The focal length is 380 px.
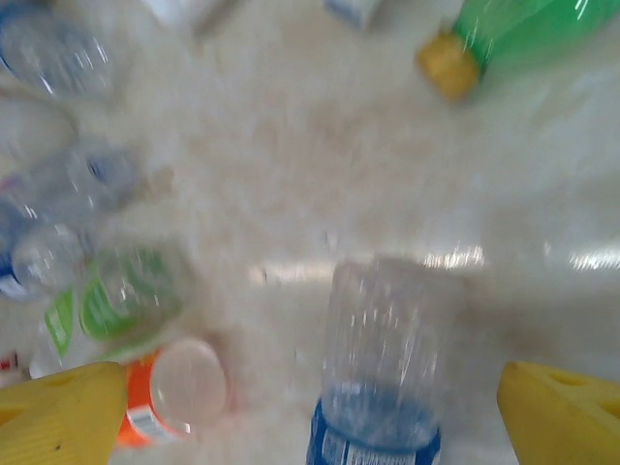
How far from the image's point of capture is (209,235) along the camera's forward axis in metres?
0.282

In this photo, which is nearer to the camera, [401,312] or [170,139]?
[401,312]

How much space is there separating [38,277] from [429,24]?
32.8cm

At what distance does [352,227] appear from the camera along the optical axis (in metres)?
0.231

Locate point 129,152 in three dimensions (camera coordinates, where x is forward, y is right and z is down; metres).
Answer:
(0.323, -0.154, -0.072)

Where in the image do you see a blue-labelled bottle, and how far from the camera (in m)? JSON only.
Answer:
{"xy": [380, 388], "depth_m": 0.210}

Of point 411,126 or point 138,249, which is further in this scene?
point 138,249

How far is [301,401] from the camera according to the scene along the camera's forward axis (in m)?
0.244

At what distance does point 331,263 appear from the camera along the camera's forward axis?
237 mm

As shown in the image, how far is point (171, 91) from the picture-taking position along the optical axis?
304 mm

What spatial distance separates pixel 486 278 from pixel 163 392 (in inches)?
7.55

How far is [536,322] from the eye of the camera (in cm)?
18.6

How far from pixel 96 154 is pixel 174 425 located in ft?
0.667

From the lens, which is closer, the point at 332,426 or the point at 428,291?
the point at 332,426

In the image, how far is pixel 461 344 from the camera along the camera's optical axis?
0.202 meters

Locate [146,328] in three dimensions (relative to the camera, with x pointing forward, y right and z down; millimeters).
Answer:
(275, -118, 67)

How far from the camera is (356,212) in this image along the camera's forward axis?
230 mm
